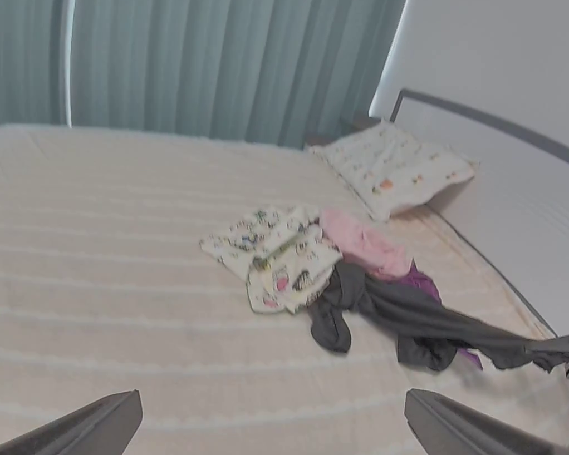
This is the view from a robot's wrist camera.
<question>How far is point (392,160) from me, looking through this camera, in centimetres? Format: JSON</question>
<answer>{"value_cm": 109.8}</answer>
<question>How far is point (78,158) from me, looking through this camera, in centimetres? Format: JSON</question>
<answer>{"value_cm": 85.7}</answer>
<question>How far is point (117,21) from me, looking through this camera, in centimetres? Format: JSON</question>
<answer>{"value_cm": 120.2}</answer>
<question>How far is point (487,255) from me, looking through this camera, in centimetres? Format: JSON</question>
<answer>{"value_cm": 83.8}</answer>
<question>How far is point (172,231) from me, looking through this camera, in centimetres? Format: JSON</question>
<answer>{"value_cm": 61.5}</answer>
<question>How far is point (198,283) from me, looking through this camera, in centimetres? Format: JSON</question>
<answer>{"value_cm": 49.4}</answer>
